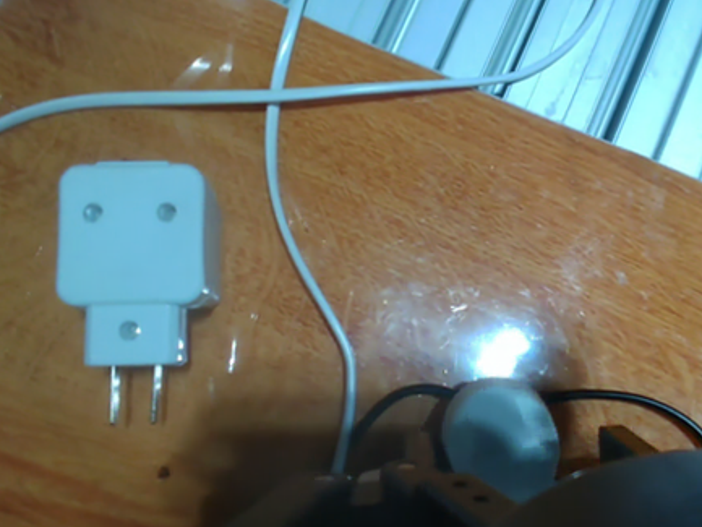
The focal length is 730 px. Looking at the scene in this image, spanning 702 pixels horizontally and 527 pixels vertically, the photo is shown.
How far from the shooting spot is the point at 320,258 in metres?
0.271

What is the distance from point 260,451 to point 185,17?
0.166 m

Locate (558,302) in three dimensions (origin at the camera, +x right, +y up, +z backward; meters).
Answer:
(0.076, -0.014, -0.266)

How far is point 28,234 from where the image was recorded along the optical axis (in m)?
0.275

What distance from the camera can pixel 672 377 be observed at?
260 millimetres

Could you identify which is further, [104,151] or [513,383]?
[104,151]

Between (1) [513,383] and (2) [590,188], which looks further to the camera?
(2) [590,188]

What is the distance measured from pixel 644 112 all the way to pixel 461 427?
148 millimetres

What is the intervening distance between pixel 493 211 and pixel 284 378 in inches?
3.89

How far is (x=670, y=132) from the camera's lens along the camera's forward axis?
0.916 feet

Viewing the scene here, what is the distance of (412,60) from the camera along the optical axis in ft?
0.939

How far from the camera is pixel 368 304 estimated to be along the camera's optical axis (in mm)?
268

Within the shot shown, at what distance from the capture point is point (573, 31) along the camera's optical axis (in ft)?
0.945

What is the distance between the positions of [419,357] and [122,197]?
0.114 metres

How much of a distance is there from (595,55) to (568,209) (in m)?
0.065

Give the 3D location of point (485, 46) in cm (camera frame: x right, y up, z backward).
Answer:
(5.3, 8.5, -28.7)

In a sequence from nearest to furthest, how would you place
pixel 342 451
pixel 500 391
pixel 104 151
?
pixel 500 391 < pixel 342 451 < pixel 104 151

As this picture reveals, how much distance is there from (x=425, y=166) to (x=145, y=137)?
0.106 metres

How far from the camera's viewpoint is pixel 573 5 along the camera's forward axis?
11.41 inches

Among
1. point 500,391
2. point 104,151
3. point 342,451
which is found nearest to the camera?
point 500,391

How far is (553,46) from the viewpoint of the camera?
0.941 feet

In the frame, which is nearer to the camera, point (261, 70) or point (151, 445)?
point (151, 445)

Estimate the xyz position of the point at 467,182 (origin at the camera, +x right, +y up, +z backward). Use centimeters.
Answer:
(4.4, 3.1, -27.5)
